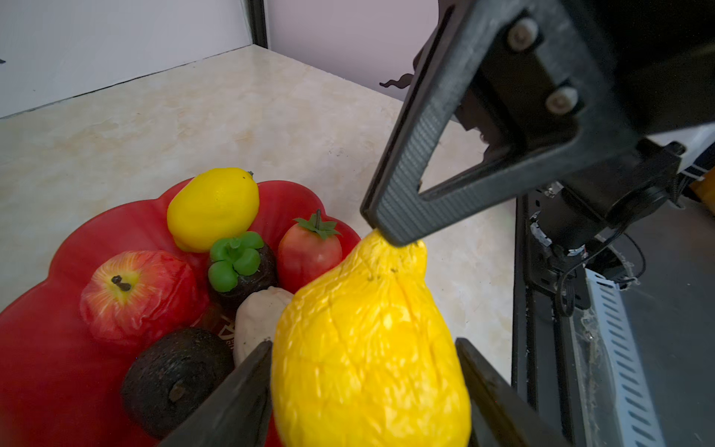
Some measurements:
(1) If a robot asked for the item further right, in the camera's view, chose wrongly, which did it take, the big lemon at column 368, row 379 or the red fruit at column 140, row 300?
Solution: The red fruit
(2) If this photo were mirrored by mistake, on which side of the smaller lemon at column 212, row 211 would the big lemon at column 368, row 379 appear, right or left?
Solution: Left
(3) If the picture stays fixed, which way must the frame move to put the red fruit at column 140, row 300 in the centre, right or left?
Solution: Left
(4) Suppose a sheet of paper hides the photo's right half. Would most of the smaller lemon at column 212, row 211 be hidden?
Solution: No
